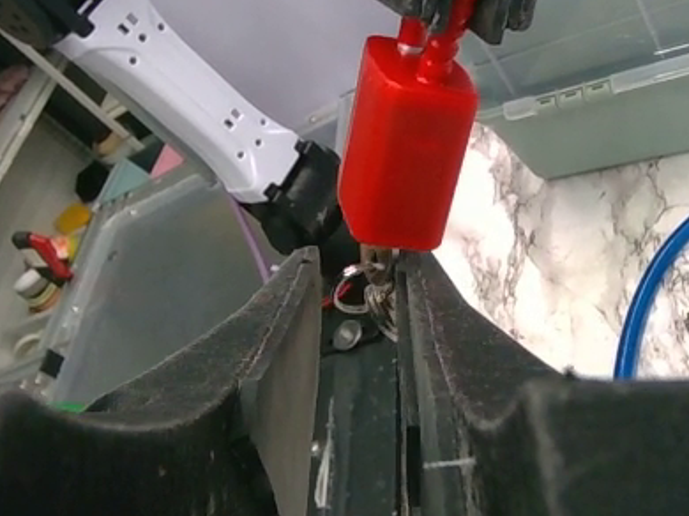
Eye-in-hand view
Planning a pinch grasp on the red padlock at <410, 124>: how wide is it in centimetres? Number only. 2.2
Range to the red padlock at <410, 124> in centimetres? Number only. 12.0
